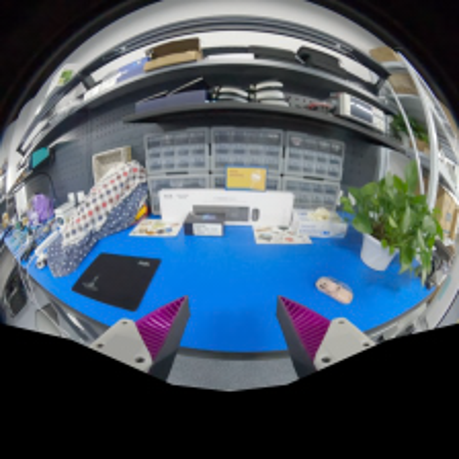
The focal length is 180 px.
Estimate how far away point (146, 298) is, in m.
0.38
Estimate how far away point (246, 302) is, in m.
0.38
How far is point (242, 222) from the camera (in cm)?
71.9
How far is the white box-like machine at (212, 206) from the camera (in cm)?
73.4
